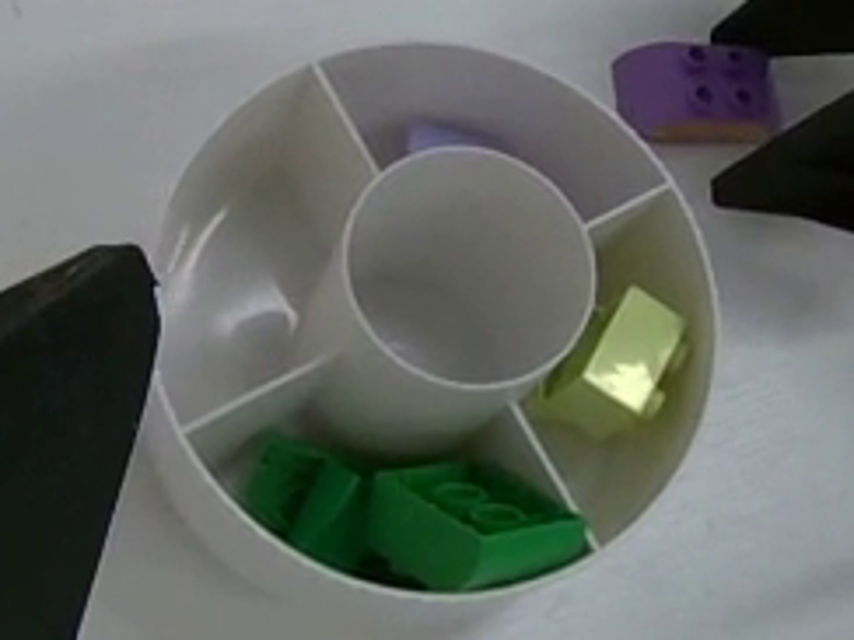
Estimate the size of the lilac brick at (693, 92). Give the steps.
Physical size ≈ 5.9 cm
Opposite edges: (614, 92), (771, 92)
Size in pixels = 771 - 614 = 157 px
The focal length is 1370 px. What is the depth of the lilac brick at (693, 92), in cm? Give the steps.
Depth = focal length · physical size / size in pixels = 1370 · 5.9 / 157 = 51.5 cm
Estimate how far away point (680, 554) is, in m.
0.438
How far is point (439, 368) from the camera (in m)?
0.369
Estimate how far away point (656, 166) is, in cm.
38.8
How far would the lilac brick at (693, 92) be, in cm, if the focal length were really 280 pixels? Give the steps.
Depth = focal length · physical size / size in pixels = 280 · 5.9 / 157 = 10.5 cm
